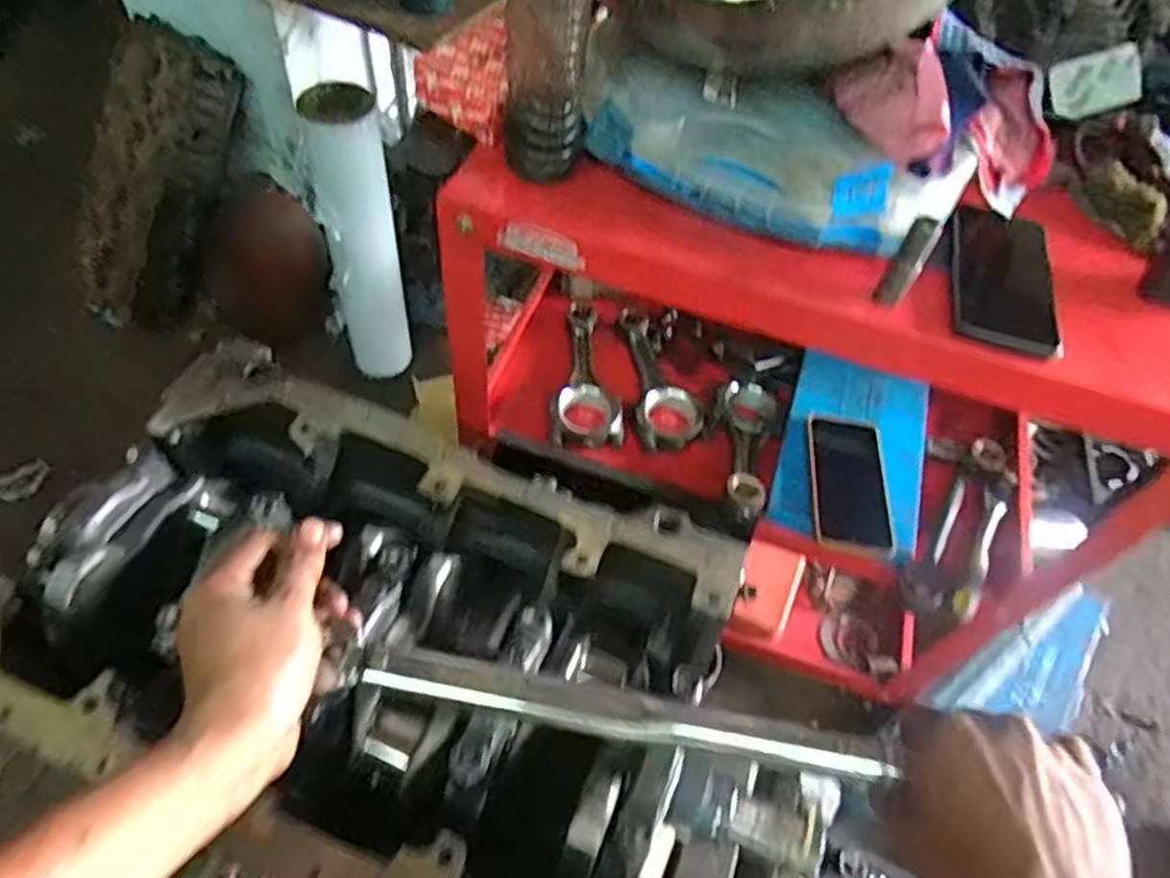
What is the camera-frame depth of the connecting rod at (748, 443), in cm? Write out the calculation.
Opposite edges: (755, 382), (739, 513)
Physical span parallel to the image plane ≈ 15.0 cm
Span in pixels = sqrt((755 - 739)^2 + (513 - 382)^2) = 132 px
Focal length ≈ 750 px
Distance from the camera = focal length * physical span / span in pixels = 750 * 15.0 / 132 = 85.2 cm
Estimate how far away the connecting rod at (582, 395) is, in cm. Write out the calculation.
Opposite edges: (580, 303), (587, 448)
Physical span parallel to the image plane ≈ 17.8 cm
Span in pixels = sqrt((587 - 580)^2 + (448 - 303)^2) = 145 px
Distance from the camera = focal length * physical span / span in pixels = 750 * 17.8 / 145 = 92.1 cm
